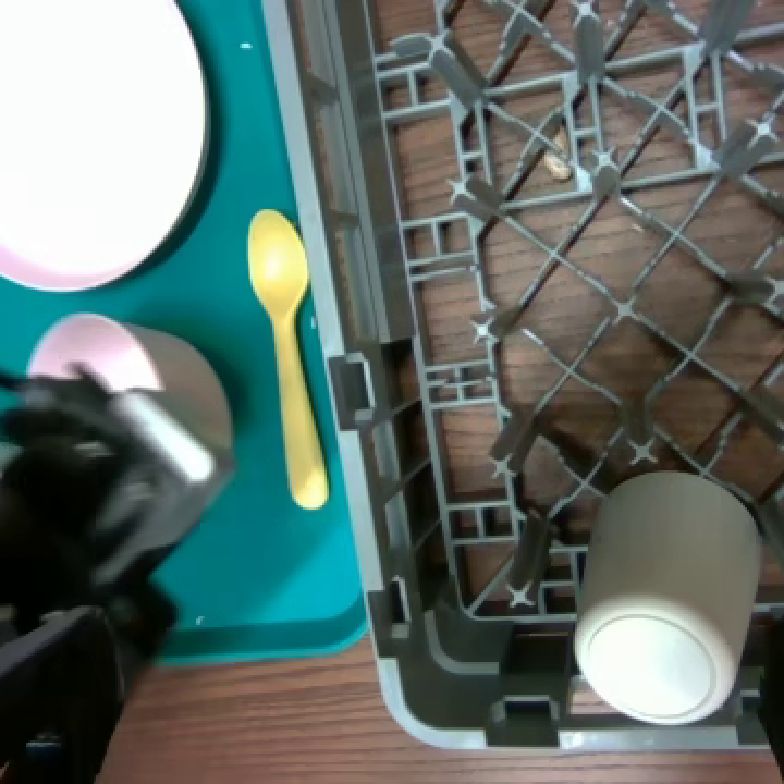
Is the white cup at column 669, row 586 a place that the teal tray at column 258, row 576 reaches by moving closer to the camera or farther from the camera?
A. farther B. closer
B
Assess: is the white cup too wide for a finger spread of 26mm?
A. Yes B. No
A
Imagine someone sliding the teal tray at column 258, row 576 over to the white cup. Right or left, in the image?
A. right B. left
A
